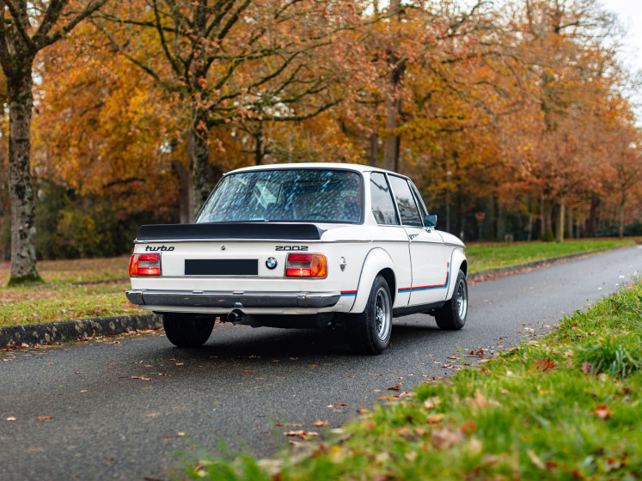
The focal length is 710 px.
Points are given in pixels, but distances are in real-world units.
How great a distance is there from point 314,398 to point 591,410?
2.07m

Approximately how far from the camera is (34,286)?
619 inches

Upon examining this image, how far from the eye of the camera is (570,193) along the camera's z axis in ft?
155

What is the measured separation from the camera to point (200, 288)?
653 cm

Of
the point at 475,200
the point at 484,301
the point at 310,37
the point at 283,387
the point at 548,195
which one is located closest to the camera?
the point at 283,387

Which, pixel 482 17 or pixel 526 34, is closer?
pixel 482 17

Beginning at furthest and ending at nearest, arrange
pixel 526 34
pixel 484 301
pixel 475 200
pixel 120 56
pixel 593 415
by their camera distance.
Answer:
pixel 475 200
pixel 526 34
pixel 120 56
pixel 484 301
pixel 593 415

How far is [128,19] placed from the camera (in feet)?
62.1

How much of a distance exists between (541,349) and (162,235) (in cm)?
359

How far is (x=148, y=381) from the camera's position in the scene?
19.2 feet

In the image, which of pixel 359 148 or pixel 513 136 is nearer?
pixel 513 136

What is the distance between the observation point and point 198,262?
6.57m

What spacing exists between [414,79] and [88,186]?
1276 centimetres

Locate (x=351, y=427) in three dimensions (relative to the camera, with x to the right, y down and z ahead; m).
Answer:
(0.15, 0.95, 3.61)

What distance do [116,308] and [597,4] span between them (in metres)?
38.7

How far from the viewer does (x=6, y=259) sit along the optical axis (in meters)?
38.8

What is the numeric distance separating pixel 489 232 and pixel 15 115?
5901 cm

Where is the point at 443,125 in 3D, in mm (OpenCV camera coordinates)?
(4357, -4096, 25321)

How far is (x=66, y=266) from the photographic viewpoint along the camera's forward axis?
28.1 meters

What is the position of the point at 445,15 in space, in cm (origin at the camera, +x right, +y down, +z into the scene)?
(400, -724, 2276)

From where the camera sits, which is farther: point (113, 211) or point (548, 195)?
point (548, 195)

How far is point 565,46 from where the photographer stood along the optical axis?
120 ft

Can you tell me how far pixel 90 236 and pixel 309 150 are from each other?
59.9ft
